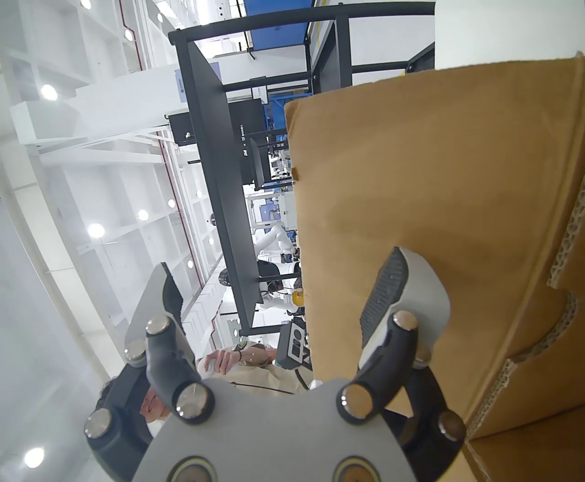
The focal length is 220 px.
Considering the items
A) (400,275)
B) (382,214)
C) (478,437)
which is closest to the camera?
(400,275)

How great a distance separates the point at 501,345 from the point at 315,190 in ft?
0.44

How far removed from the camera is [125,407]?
0.07 m

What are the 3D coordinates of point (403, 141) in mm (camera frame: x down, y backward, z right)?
(-45, -98, 51)

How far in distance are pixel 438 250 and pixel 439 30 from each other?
1.347 ft

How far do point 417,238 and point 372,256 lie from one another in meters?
0.03

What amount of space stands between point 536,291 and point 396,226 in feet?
0.24

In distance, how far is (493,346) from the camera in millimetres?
119

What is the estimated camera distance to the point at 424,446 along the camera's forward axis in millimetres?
62

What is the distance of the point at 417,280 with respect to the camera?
3.19 inches

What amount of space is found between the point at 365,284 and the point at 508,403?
4.76 inches

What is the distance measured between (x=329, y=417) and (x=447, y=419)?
0.134ft

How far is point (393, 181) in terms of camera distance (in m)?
0.11

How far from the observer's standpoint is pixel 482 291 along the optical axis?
0.11 metres

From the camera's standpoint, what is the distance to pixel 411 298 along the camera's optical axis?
0.254 feet

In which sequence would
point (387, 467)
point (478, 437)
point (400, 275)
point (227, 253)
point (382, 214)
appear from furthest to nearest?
1. point (227, 253)
2. point (478, 437)
3. point (382, 214)
4. point (400, 275)
5. point (387, 467)

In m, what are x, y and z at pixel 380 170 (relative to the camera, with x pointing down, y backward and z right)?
(-0.035, -0.109, 0.044)

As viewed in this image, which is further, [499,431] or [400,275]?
[499,431]

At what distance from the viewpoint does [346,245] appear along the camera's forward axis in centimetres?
13.7

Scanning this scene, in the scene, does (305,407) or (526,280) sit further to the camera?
(526,280)

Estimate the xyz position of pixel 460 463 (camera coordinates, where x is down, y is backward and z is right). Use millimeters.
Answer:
(167, -151, 126)

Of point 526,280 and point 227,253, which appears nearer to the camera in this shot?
point 526,280

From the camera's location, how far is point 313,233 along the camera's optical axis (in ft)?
0.48
